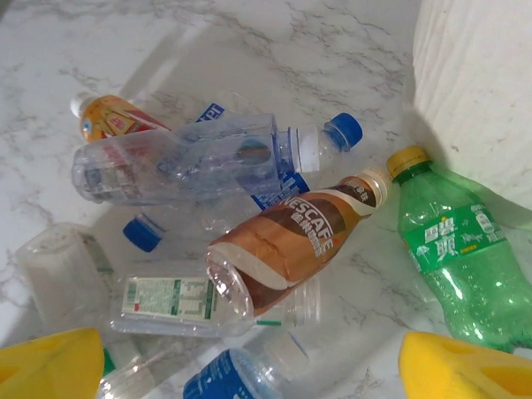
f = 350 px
Query: In the picture, if the green bottle at pixel 459,251 slid a little to the right, would the sideways gap between the green bottle at pixel 459,251 and the white label at pixel 171,296 widen?
Result: Yes.
Query: If the white label at pixel 171,296 should be pushed away from the green bottle at pixel 459,251, do the fingers go on its left or right side in the camera image?
Result: Right.
